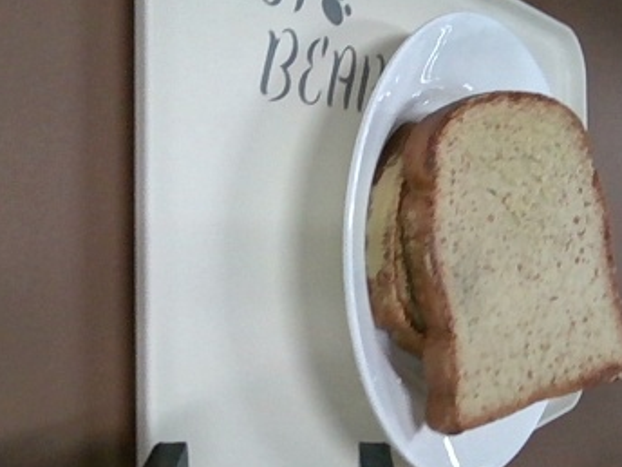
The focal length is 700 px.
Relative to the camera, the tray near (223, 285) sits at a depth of 0.26 m.
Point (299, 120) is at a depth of 0.29 m.
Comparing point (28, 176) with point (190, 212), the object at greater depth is point (190, 212).
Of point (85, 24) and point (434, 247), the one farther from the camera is point (434, 247).
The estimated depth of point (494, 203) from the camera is 0.30 m.
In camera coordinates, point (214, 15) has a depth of 0.25 m.
